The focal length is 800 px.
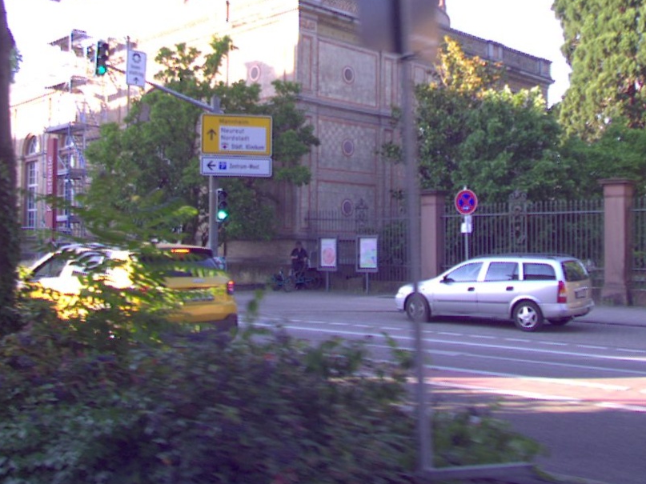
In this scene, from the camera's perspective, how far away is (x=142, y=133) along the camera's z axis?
28383 mm

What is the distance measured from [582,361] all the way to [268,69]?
19525 millimetres

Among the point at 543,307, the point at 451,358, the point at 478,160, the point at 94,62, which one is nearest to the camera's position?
the point at 451,358

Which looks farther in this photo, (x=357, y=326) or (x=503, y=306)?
(x=357, y=326)

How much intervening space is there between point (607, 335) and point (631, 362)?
4.12 meters

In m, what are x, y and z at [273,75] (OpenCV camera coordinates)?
(-1.75, -5.79, 28.47)

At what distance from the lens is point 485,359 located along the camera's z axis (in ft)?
37.6

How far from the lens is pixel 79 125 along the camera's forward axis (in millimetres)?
38069

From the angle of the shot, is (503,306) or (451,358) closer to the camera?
(451,358)

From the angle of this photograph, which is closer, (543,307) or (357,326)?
(543,307)

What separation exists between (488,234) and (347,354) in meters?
14.4

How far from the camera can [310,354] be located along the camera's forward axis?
11.8 meters

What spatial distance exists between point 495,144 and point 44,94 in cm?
2838

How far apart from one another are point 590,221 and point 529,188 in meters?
2.51

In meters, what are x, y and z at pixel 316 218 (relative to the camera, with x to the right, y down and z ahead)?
(-0.21, -0.81, 28.19)

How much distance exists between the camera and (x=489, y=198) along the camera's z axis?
23.2 m

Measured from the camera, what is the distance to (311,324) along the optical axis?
1806 cm

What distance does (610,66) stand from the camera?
49808mm

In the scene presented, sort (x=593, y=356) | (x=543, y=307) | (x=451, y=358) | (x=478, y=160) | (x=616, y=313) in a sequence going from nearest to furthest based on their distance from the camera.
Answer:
(x=451, y=358) < (x=593, y=356) < (x=543, y=307) < (x=616, y=313) < (x=478, y=160)

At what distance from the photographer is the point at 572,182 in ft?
75.3

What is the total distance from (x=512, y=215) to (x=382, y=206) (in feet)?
28.8

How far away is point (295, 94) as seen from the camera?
88.8 feet

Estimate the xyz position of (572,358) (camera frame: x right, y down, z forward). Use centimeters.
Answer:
(375, 169, 1193)
